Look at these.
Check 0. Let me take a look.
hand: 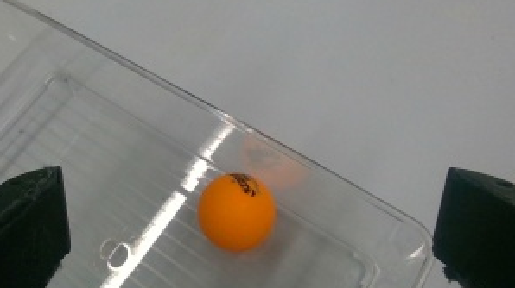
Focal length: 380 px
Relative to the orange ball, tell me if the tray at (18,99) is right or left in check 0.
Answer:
left
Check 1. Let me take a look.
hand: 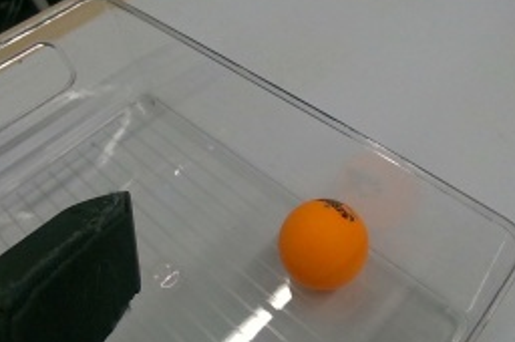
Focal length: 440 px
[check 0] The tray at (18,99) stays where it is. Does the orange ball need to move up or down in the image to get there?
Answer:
up
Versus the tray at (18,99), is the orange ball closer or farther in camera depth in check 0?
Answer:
closer
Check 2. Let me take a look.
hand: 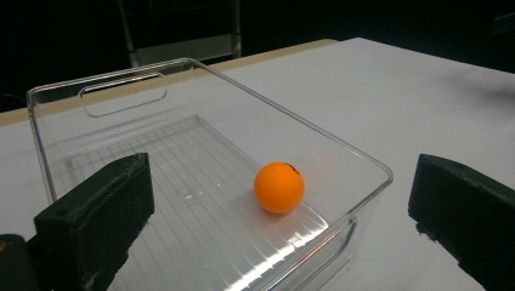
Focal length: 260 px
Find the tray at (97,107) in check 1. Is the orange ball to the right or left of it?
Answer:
right
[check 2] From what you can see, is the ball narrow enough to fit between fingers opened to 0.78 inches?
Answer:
no
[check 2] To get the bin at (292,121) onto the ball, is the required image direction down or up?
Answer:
down
